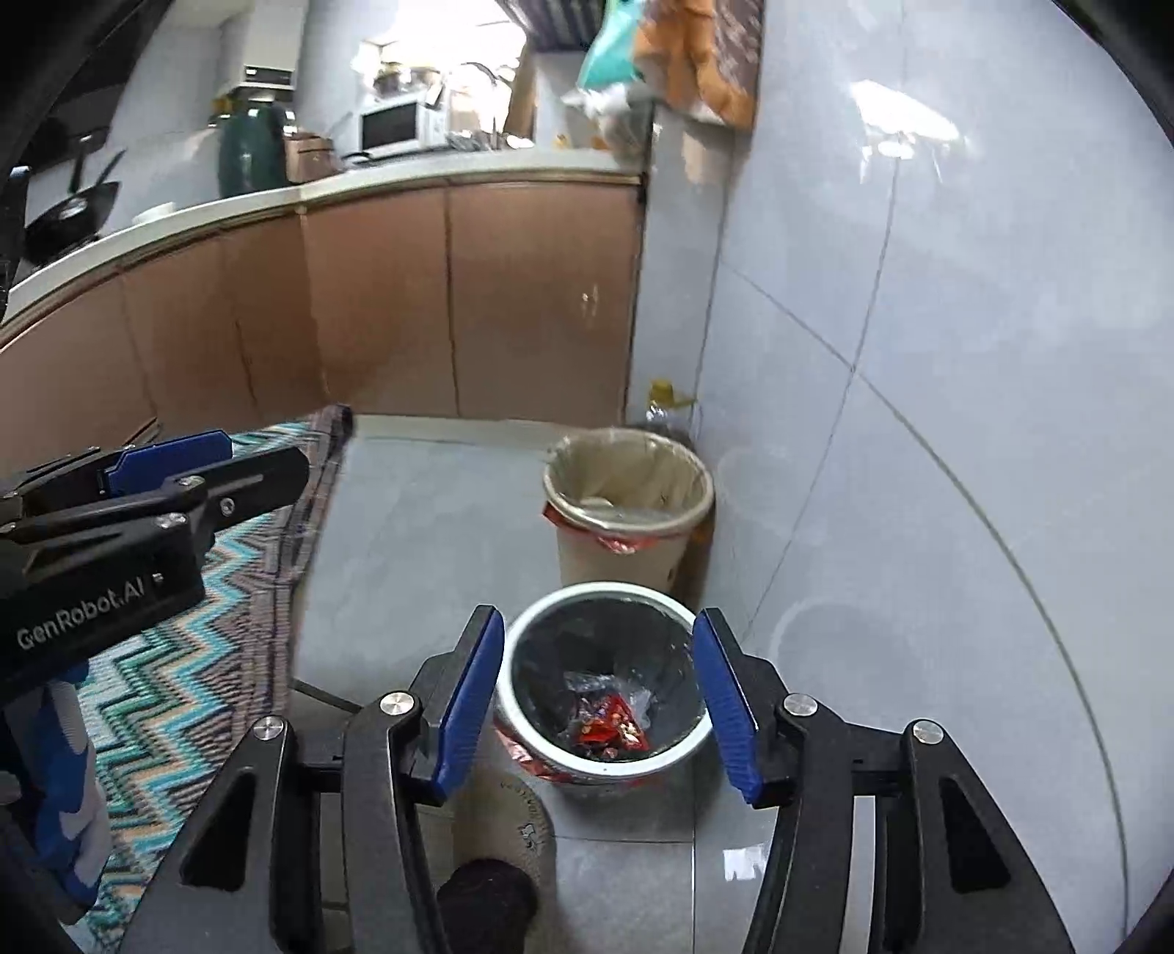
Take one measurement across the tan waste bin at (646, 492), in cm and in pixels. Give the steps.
Real size: about 23.1 cm
Edges: (547, 503), (705, 515)
Apparent size = sqrt((705 - 547)^2 + (515 - 503)^2) = 158 px
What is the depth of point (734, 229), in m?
0.629
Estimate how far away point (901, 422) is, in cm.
22.9
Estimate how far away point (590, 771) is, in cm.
36.8
